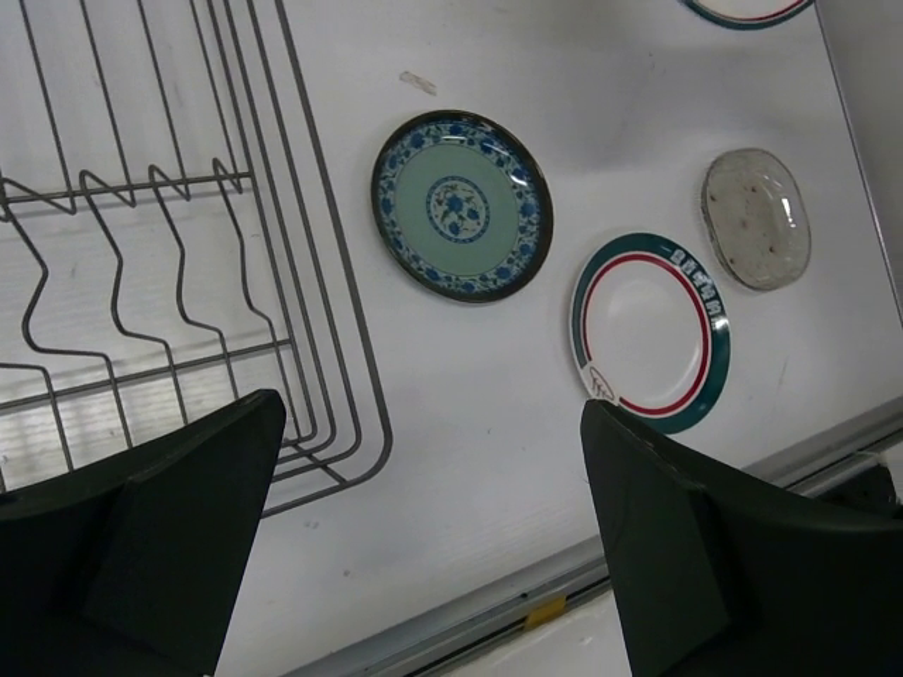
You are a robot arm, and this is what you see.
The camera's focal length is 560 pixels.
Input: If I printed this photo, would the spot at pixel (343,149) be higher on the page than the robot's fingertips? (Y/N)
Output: Y
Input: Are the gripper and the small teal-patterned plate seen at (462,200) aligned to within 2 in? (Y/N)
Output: N
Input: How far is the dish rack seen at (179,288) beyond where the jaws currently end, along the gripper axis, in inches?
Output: 6.4
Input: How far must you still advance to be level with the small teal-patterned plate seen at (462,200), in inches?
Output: 10.9
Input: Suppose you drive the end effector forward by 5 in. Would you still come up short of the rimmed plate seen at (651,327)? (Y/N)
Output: Y
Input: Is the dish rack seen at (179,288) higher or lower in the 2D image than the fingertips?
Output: higher
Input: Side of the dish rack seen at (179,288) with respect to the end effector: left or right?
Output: left
